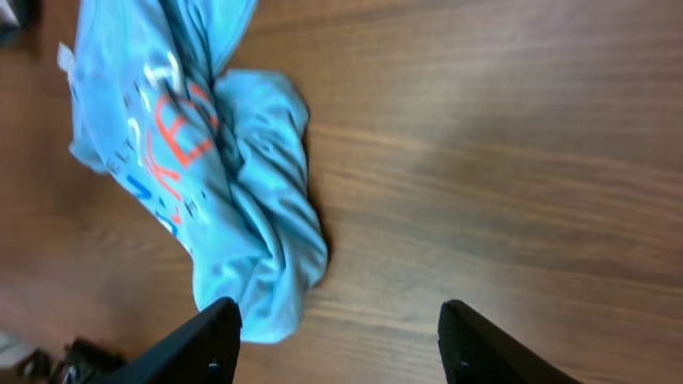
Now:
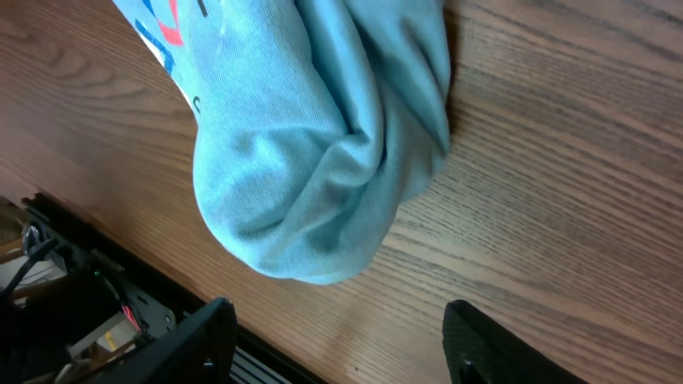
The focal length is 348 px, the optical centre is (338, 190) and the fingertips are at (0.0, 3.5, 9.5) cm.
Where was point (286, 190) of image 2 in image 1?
[239, 288]
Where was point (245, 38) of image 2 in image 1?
[210, 225]
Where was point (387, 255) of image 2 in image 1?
[321, 322]
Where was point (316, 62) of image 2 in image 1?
[247, 225]
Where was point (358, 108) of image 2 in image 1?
[266, 242]
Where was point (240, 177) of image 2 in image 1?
[217, 287]
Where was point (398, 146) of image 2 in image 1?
[290, 255]
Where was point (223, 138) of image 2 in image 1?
[206, 268]
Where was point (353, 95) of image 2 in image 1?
[264, 237]
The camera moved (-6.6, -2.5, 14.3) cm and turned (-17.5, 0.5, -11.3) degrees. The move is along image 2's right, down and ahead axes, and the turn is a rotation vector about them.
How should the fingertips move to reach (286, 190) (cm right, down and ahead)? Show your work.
Match in image 1: (239, 288)
Lens distortion: small
Corrected for the turn = (239, 288) rotated by (17.5, -0.5, 11.3) degrees = (232, 159)
Parallax in x = 232 - 286 = -54 px
Pixels from centre = 232 - 338 = -106 px
Depth = (focal length · move right - pixels from centre · move ahead) / parallax = (348 · (-6.6) - (-106) · 14.3) / (-54) = (-2296.8 - (-1515.8)) / (-54) = -781 / (-54) = 14.5 cm
Right of the camera = (x - centre x) · depth / focal length = (286 - 338) · 14.5 / 348 = -2.2 cm
Down from the camera = (y - centre y) · depth / focal length = (190 - 190) · 14.5 / 348 = 0.0 cm
Offset = (right, down, depth) - fingertips = (-2.2, 0.0, 14.5) - (0.0, 3.5, 9.5) = (-2.2, -3.5, 5.0) cm
Would closing now pinch that exact spot? no
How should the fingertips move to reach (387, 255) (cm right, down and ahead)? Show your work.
Match in image 1: (321, 322)
Lens distortion: small
Corrected for the turn = (321, 322) rotated by (17.5, -0.5, 11.3) degrees = (305, 205)
Parallax in x = 305 - 387 = -82 px
Pixels from centre = 305 - 338 = -33 px
Depth = (focal length · move right - pixels from centre · move ahead) / parallax = (348 · (-6.6) - (-33) · 14.3) / (-82) = (-2296.8 - (-471.9)) / (-82) = -1824.9 / (-82) = 22.3 cm
Right of the camera = (x - centre x) · depth / focal length = (387 - 338) · 22.3 / 348 = 3.1 cm
Down from the camera = (y - centre y) · depth / focal length = (255 - 190) · 22.3 / 348 = 4.2 cm
Offset = (right, down, depth) - fingertips = (3.1, 4.2, 22.3) - (0.0, 3.5, 9.5) = (3.1, 0.7, 12.8) cm
Would closing now pinch that exact spot? no
